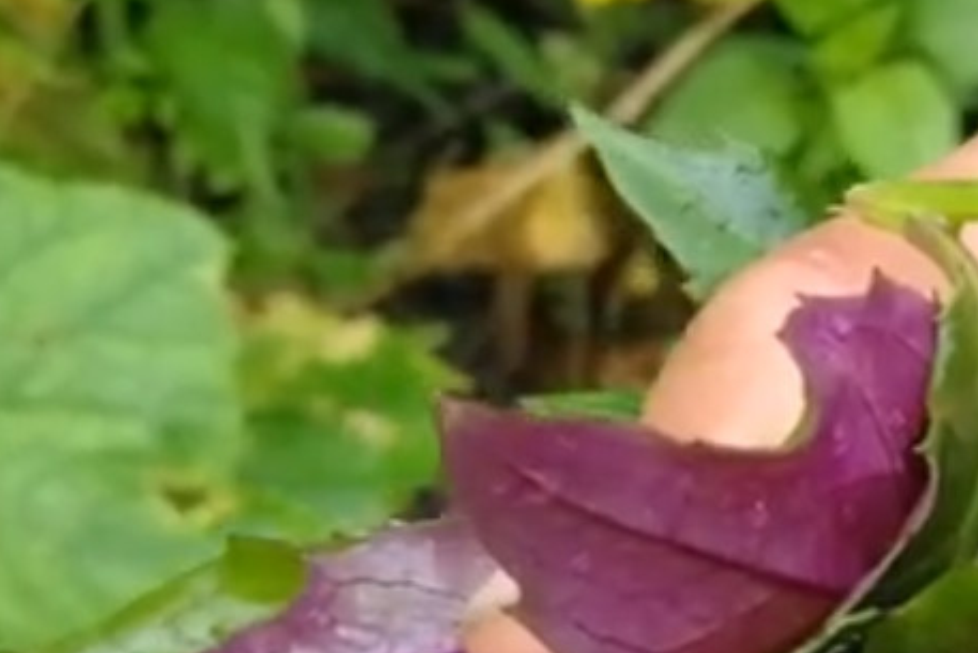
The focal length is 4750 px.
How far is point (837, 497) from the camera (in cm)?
32.1
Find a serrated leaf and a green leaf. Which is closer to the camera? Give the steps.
Serrated leaf: pixel (700, 200), depth ≈ 36.7 cm
Green leaf: pixel (966, 422), depth ≈ 32.1 cm
Depths: 32.1 < 36.7
Closer: green leaf
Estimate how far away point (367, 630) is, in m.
0.339
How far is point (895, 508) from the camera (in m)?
0.323
